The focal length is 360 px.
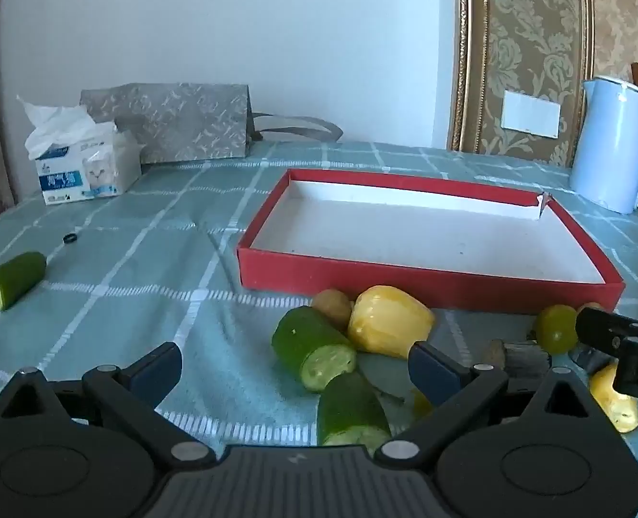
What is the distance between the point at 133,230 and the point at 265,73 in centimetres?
57.3

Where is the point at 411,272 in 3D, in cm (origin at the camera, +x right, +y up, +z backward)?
(6.0, -0.8, -22.8)

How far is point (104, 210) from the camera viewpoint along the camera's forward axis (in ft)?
1.236

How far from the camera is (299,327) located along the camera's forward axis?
187 millimetres

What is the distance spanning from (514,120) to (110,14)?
1.017 m

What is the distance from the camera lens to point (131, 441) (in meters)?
0.057

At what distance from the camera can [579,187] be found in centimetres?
52.4

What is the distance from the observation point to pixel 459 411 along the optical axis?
0.074 meters

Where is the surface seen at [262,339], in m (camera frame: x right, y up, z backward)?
(-0.035, -0.050, -0.217)

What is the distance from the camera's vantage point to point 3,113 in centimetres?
70.7

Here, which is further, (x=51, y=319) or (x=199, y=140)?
(x=199, y=140)

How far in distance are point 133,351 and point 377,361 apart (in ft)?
0.494

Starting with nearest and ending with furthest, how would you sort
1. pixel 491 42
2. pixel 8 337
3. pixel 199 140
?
pixel 8 337 → pixel 199 140 → pixel 491 42

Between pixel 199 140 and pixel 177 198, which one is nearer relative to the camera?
pixel 177 198

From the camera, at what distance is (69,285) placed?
25.0 centimetres

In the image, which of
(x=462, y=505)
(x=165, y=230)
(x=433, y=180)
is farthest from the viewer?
(x=433, y=180)

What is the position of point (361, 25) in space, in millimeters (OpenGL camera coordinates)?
(104, 530, -687)

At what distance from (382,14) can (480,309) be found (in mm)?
733

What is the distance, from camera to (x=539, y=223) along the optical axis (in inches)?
14.86

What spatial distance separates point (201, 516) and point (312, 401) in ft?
0.462

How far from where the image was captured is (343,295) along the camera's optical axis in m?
0.222

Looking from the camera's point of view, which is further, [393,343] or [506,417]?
[393,343]

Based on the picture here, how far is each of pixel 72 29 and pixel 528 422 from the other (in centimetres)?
109.3
